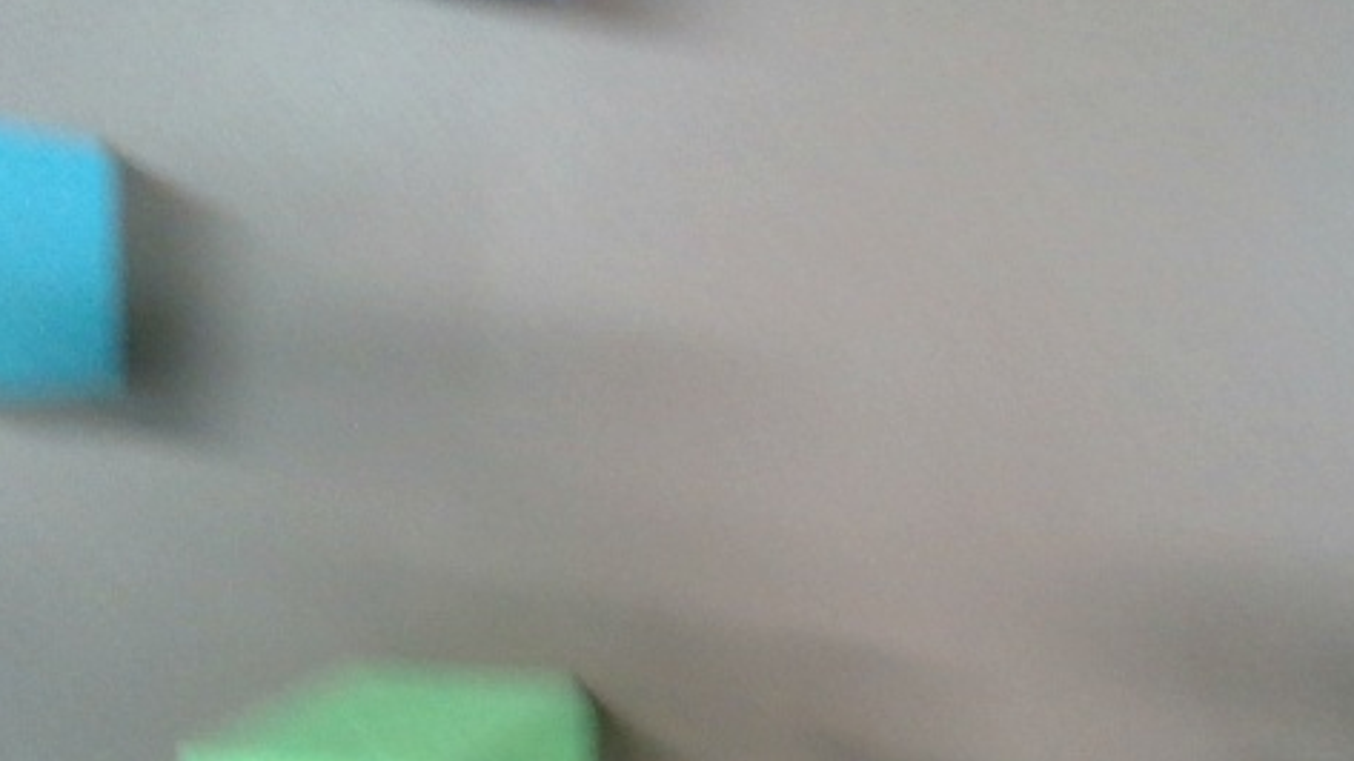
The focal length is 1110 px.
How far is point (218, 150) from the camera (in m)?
0.267
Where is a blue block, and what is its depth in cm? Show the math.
Pixel: (10, 241)
Opposite edges: (11, 127), (11, 401)
Apparent span = 401 - 127 = 274 px
Actual span: about 6.2 cm
Distance from the camera = focal length * actual span / apparent span = 1110 * 6.2 / 274 = 25.1 cm
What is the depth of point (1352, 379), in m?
0.234
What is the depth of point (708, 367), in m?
0.255
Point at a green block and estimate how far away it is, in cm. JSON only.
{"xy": [476, 745], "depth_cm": 22.8}
